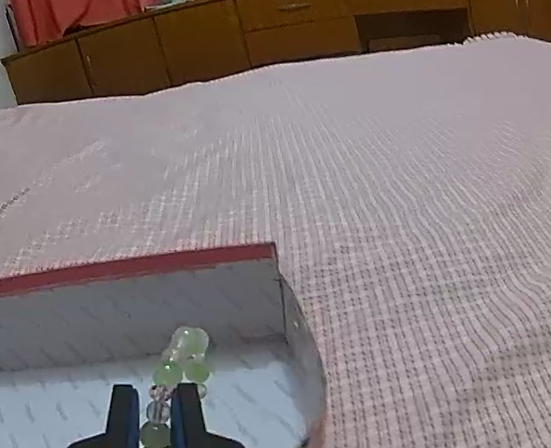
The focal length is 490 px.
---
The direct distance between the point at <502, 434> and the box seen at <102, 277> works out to 28.7 cm.
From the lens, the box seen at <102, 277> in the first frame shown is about 33.4 cm away.
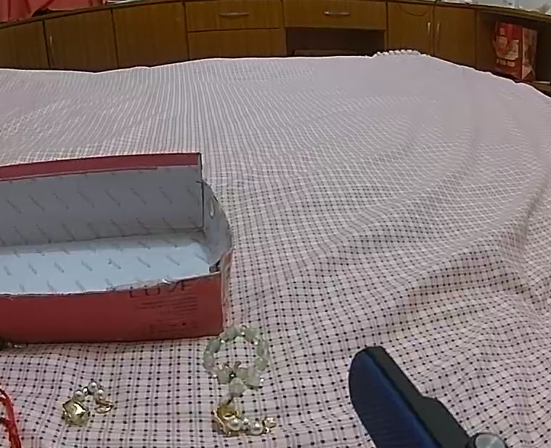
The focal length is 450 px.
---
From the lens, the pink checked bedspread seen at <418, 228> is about 42.6 cm away.
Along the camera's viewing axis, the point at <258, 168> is 56.0 cm out.
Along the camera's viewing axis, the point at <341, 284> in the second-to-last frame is 39.7 cm out.
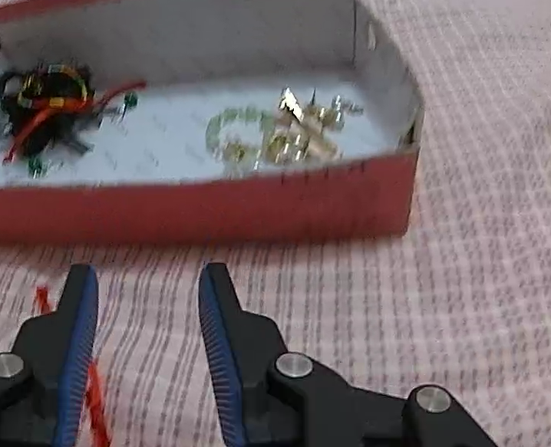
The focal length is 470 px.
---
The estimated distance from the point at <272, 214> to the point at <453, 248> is 9.2 cm.
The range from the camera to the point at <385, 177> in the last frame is 20.5 cm.
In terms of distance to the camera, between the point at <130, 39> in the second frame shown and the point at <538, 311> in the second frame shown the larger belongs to the point at <130, 39> in the second frame shown.
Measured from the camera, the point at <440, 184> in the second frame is 51.3 cm away.
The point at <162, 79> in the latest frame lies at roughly 34.1 cm from the camera.
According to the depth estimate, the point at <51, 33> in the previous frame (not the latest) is 203.5 cm from the camera.
